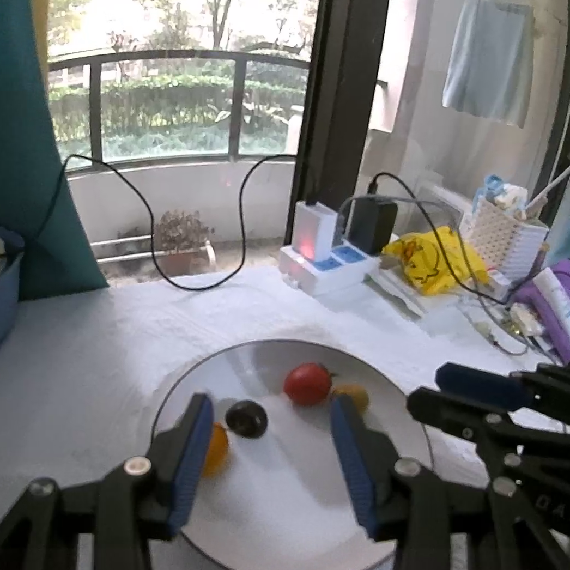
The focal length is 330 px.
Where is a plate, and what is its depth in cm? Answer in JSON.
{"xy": [272, 518], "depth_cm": 17.2}
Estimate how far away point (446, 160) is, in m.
1.67
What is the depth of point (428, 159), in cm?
178.1
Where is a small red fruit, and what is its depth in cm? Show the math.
Location: (309, 383)
Edges: (284, 384), (331, 384)
Span in pixels = 331 - 284 = 47 px
Actual span ~ 3.4 cm
Depth = focal length * actual span / span in pixels = 330 * 3.4 / 47 = 23.9 cm
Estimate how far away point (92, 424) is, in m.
0.21
